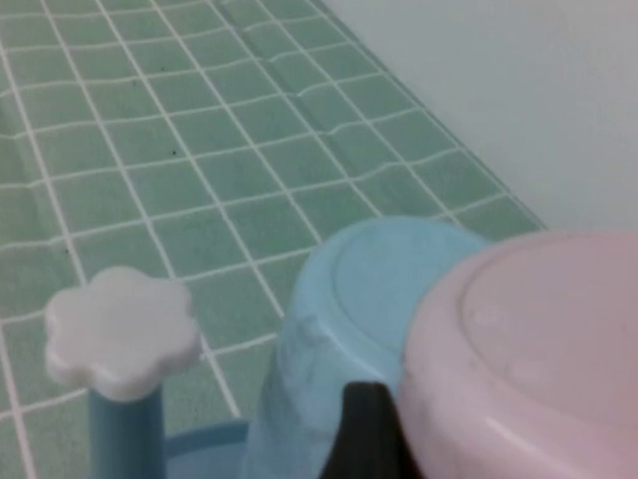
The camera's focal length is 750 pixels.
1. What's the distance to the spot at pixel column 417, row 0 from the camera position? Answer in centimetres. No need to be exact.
53
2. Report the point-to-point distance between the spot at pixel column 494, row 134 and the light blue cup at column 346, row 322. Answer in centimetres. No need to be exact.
34
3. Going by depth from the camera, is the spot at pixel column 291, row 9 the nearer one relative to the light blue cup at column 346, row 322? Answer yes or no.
No
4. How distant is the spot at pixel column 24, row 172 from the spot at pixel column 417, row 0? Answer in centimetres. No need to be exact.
29
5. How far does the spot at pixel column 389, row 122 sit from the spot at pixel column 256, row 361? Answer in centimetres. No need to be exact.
24
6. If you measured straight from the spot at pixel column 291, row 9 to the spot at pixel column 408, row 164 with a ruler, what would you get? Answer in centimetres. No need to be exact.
23
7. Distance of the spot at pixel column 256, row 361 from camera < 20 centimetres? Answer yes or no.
No
